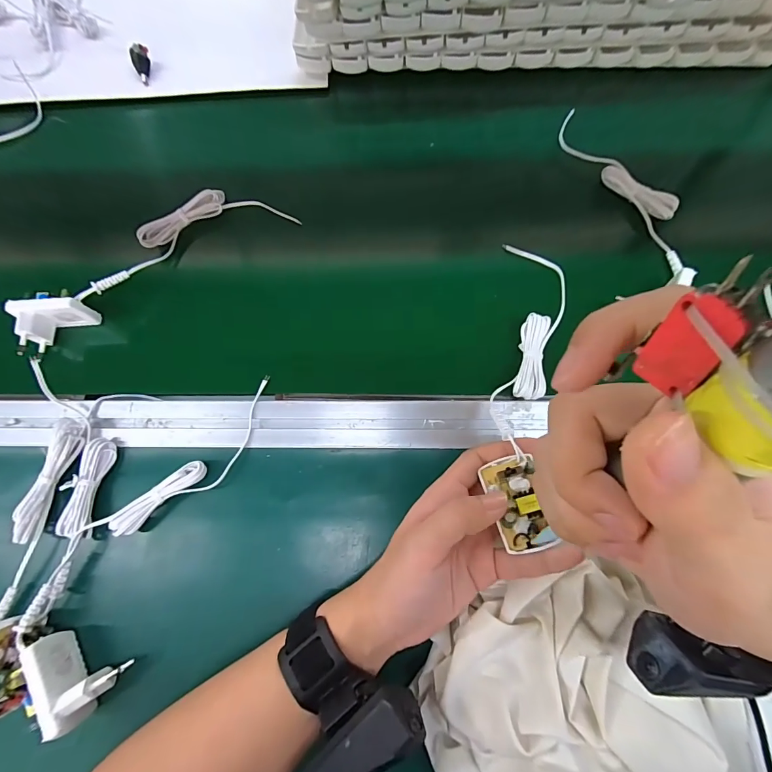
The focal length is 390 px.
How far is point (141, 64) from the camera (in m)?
0.444
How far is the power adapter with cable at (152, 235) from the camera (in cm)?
37.2
